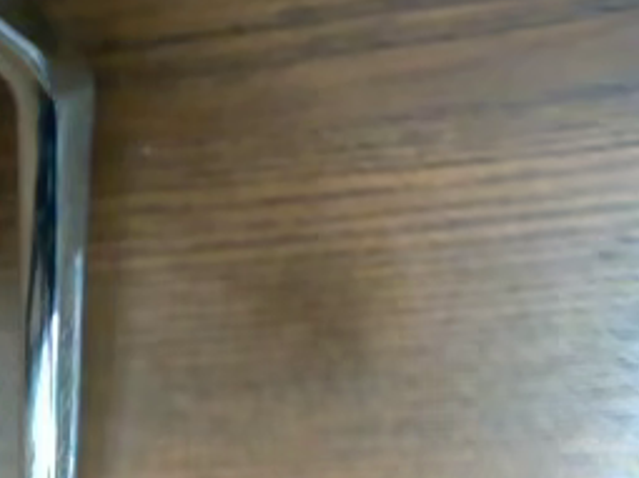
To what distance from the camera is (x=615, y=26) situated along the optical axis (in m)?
0.11

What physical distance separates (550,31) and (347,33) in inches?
0.97

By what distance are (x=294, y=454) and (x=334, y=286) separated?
0.03 m

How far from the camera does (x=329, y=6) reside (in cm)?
10.1

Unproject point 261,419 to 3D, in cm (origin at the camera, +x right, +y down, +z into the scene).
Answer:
(-0.9, 2.6, 11.9)

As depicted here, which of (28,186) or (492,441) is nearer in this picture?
(28,186)

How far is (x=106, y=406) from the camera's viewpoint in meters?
0.12

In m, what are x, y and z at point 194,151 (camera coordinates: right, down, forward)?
(-0.016, -0.011, 0.104)

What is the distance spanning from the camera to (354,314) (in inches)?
4.55

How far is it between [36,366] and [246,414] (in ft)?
0.10

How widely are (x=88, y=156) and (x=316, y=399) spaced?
0.157ft

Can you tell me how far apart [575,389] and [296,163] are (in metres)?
0.05

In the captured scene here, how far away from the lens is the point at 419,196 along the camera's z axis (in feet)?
0.36

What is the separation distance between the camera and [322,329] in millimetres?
116

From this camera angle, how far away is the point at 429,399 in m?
0.12

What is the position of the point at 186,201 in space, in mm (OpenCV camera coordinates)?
(-18, -5, 106)

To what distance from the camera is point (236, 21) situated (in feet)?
0.33

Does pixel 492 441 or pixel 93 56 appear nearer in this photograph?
pixel 93 56

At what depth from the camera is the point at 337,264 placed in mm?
112
